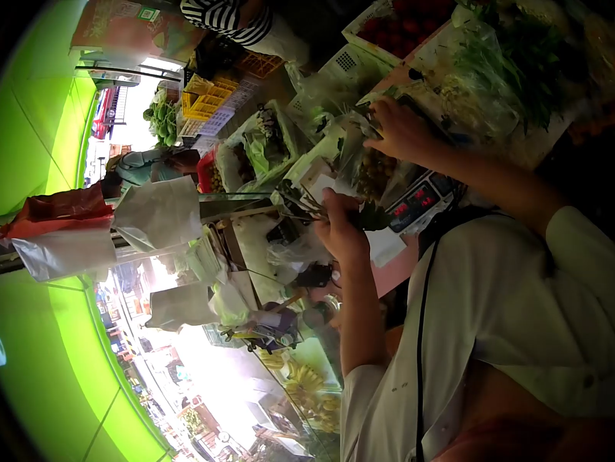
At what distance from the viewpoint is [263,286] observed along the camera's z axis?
3.047 feet

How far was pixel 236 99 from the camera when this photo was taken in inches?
87.96

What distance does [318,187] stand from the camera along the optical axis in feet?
2.356

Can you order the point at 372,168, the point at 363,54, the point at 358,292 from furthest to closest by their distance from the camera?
1. the point at 363,54
2. the point at 372,168
3. the point at 358,292

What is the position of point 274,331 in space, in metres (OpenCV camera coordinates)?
(-0.132, 0.381, 0.845)

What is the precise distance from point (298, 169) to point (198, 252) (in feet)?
1.624

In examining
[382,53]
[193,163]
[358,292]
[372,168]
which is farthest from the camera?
[193,163]

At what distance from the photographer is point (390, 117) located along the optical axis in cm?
39.1

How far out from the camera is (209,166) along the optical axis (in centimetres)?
144.7

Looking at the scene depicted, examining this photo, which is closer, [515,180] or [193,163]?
[515,180]

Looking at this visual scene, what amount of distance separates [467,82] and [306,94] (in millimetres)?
690

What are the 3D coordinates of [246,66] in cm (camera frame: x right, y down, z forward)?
(-62.0, -152.6, 177.8)

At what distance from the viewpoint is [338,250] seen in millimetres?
384

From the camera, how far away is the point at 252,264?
91.1cm

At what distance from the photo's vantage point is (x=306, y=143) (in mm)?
1081

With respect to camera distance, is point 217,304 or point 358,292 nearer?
point 358,292

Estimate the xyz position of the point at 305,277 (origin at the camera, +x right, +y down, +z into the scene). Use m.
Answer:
(-0.010, 0.192, 0.969)

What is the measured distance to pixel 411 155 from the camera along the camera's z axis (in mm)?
419

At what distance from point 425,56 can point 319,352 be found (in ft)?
5.167

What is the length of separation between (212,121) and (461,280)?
300.1 centimetres

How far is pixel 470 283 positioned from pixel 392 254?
51.8cm

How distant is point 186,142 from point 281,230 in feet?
8.841
